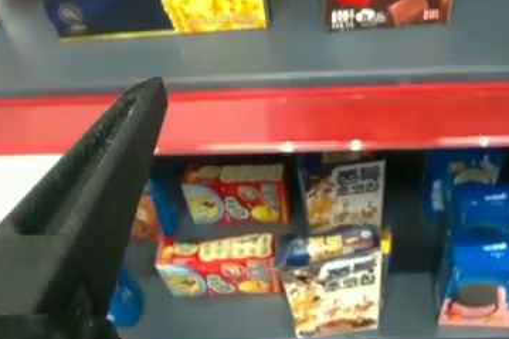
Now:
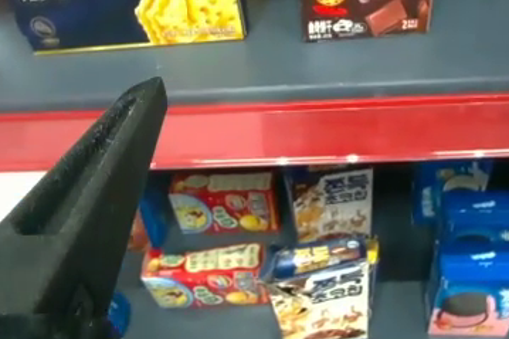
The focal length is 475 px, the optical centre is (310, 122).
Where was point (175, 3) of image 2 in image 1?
out of view
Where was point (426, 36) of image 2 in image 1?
[446, 26]
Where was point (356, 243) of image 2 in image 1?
[369, 233]
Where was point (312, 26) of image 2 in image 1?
[335, 15]
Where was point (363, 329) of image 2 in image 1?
[374, 319]
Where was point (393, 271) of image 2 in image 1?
[404, 262]
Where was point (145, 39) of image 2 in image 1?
[170, 26]
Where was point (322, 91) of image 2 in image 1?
[346, 78]
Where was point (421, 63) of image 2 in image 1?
[443, 52]
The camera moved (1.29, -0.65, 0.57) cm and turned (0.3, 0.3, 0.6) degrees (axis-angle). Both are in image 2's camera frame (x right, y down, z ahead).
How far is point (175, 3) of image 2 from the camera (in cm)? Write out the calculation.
Same point in image 1: out of view, so can't triangulate
Estimated depth ≈ 30.7 cm
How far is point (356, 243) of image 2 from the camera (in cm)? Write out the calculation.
Same point in image 1: (369, 233)
Lens distortion: small
With the camera's turn undone = (369, 233) rotated by (-0.3, -0.3, -0.6) degrees = (368, 235)
Disparity in x = 368 - 356 = 12 px
Pixels from centre = 368 - 310 = 58 px
Depth = (focal length * move right - pixels from centre * move ahead) / disparity = (475 * 1.29 - 58 * 0.57) / 12 = (612.75 - 33.06) / 12 = 579.69 / 12 = 48.3 cm
